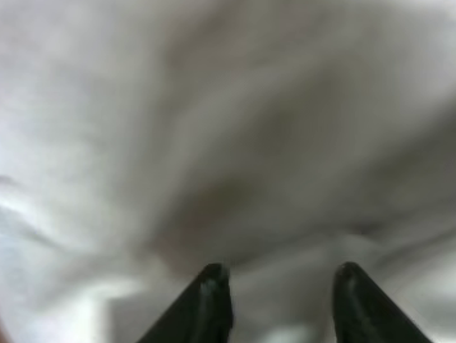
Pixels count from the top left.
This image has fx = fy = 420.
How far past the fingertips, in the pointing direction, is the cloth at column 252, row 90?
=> Approx. 4.6 centimeters.
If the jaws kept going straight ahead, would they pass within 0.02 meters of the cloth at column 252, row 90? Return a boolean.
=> False
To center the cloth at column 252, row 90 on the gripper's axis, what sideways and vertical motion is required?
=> Left by 0.8 centimeters; up by 3.1 centimeters.
